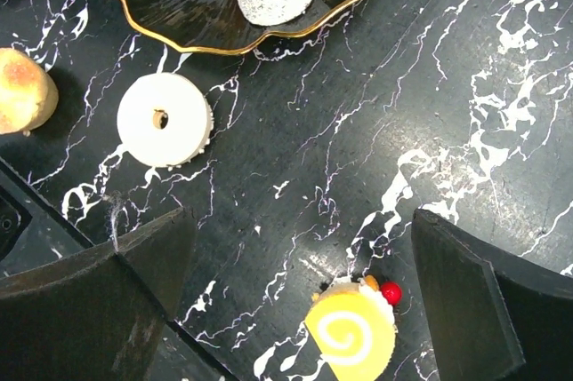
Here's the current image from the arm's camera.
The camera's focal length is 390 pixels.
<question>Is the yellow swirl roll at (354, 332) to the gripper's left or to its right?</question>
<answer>right</answer>
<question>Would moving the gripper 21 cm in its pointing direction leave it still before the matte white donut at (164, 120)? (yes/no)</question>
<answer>no</answer>
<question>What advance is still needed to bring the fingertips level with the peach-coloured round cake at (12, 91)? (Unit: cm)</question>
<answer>around 15.5 cm</answer>
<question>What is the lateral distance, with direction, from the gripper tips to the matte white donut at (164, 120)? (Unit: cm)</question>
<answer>left by 11.0 cm</answer>
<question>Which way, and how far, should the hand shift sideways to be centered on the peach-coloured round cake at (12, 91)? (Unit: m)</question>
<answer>left by 0.226 m</answer>
